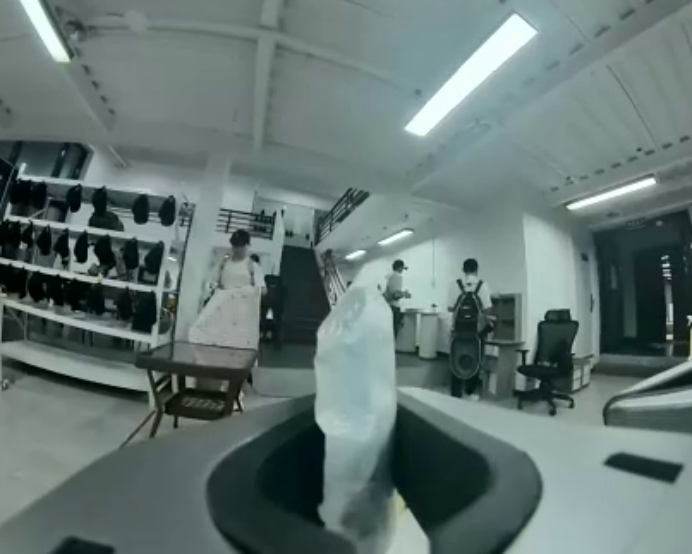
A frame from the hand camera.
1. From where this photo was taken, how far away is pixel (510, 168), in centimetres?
About 265.0 centimetres.
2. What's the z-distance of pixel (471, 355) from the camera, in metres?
About 2.729 metres.
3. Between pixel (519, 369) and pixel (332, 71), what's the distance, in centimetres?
About 337.5 centimetres.
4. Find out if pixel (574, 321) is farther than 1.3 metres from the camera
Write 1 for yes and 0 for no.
1
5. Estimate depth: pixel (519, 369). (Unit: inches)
About 93.9 inches.
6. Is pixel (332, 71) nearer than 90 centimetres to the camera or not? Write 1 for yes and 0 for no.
0
